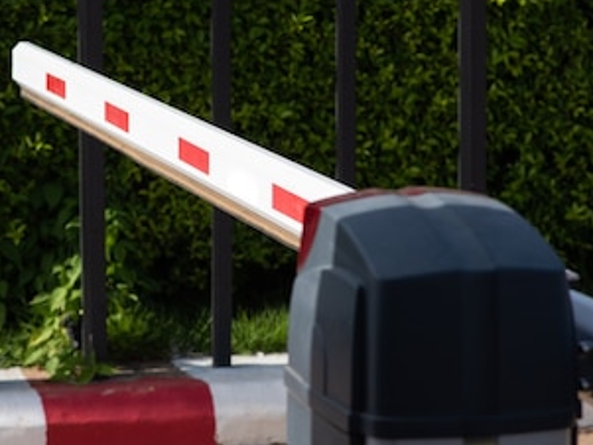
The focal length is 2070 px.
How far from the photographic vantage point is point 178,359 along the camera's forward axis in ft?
19.5

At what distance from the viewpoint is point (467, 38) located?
5814 mm

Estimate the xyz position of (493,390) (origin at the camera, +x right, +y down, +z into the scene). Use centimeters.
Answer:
(19, 16, 198)

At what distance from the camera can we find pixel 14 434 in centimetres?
532

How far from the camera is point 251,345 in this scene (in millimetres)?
6063

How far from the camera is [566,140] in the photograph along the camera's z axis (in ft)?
21.6

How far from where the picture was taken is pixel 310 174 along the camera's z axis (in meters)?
2.79

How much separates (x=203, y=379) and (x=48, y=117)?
0.94 meters

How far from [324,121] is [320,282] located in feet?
14.0

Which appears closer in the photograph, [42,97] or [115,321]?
[42,97]

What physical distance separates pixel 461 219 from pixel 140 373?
3743 millimetres

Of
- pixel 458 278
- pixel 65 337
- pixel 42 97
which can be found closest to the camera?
pixel 458 278

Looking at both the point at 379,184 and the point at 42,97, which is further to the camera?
the point at 379,184

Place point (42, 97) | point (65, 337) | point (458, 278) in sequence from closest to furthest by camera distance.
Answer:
point (458, 278) < point (42, 97) < point (65, 337)

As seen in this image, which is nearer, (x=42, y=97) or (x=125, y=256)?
(x=42, y=97)

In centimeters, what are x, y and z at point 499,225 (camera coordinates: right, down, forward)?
(20, 0, 204)

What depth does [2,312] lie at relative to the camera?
605 centimetres

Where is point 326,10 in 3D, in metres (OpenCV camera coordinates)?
(0.09, -0.64, 6.28)

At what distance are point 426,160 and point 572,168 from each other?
1.68 ft

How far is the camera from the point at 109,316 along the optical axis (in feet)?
19.6

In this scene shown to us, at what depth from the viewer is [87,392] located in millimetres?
5468

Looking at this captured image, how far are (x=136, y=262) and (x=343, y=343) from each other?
171 inches

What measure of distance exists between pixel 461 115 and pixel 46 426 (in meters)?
1.49
